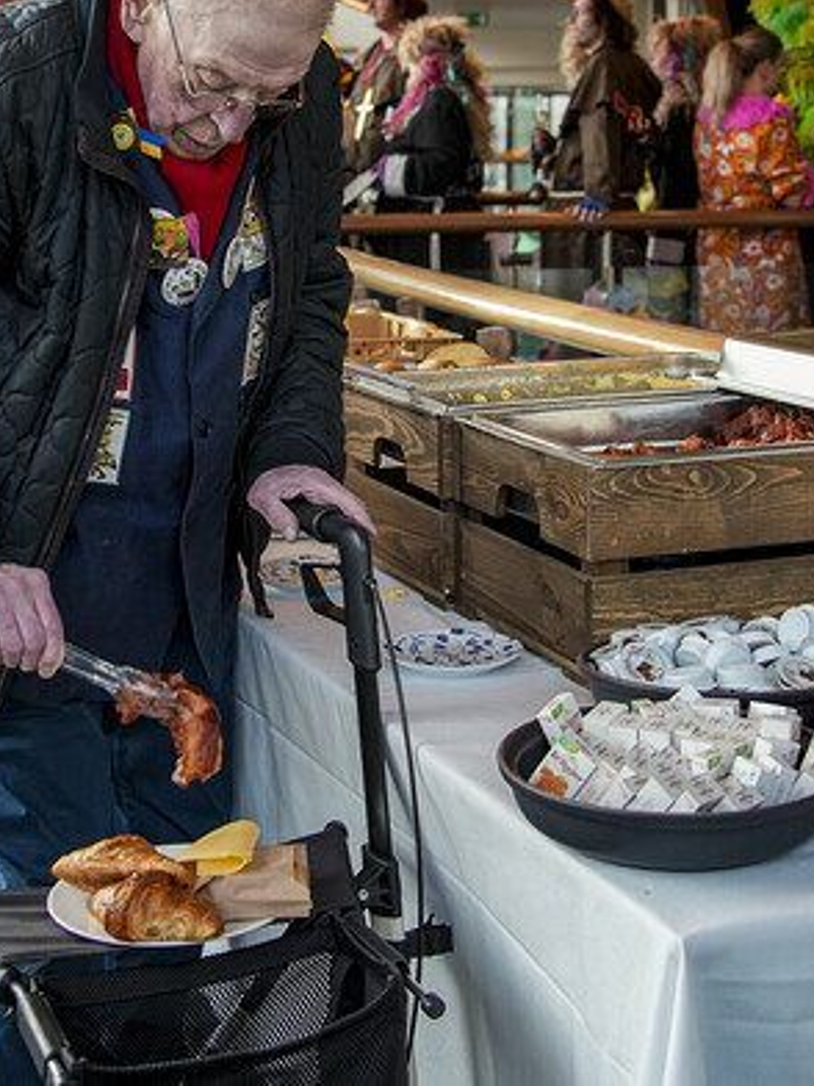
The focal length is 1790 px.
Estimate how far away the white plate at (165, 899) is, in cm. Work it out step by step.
Opposite edges: (51, 918), (282, 918)
True size ≈ 19.4 cm
Apparent size = 282 − 51 = 231 px
Distance = focal length × true size / apparent size = 1790 × 19.4 / 231 = 150.3 cm
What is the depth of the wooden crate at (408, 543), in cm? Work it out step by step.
Opposite edges: (351, 465), (448, 604)
True size ≈ 21.5 cm
Apparent size = √((448 − 351)² + (604 − 465)²) = 169 px
Distance = focal length × true size / apparent size = 1790 × 21.5 / 169 = 227.7 cm
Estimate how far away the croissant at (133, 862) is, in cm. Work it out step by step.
Opposite edges: (50, 872), (183, 859)
True size ≈ 11.4 cm
Apparent size = √((183 − 50)² + (872 − 859)²) = 134 px
Distance = focal length × true size / apparent size = 1790 × 11.4 / 134 = 152.3 cm
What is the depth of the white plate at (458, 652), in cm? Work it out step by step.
Opposite edges: (397, 661), (518, 641)
True size ≈ 12.9 cm
Apparent size = √((518 − 397)² + (661 − 641)²) = 123 px
Distance = focal length × true size / apparent size = 1790 × 12.9 / 123 = 187.7 cm
